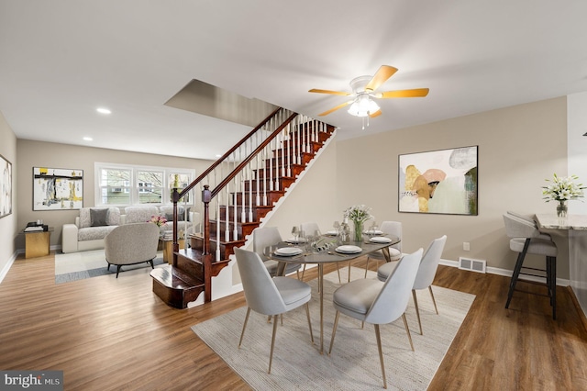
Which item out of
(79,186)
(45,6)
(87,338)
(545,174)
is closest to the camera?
(45,6)

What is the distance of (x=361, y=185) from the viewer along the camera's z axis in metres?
5.32

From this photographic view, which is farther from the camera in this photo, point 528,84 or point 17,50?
point 528,84

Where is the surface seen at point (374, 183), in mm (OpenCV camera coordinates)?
(1668, -254, 5121)

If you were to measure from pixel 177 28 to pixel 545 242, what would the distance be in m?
4.04

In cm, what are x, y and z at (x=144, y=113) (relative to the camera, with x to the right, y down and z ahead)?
(-228, -126, 381)

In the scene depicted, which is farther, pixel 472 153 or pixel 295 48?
pixel 472 153

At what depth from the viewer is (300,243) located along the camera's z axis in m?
2.56

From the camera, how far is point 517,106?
3545mm

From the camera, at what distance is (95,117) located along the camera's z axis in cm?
398

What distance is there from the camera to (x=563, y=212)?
9.30ft

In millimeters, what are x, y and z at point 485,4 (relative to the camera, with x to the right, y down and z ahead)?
(1283, -1277, 1664)

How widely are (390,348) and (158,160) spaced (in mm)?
7408

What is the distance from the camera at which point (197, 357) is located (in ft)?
6.25

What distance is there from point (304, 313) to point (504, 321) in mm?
1924

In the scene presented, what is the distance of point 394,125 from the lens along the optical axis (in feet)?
14.8

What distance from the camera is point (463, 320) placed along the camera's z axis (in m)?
2.41

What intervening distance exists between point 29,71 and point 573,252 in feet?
21.0

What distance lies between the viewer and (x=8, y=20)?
1823 mm

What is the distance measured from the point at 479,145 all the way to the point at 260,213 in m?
3.51

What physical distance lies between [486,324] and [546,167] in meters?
2.46

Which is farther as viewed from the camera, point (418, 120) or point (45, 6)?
point (418, 120)

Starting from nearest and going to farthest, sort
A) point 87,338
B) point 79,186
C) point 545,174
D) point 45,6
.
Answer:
point 45,6
point 87,338
point 545,174
point 79,186
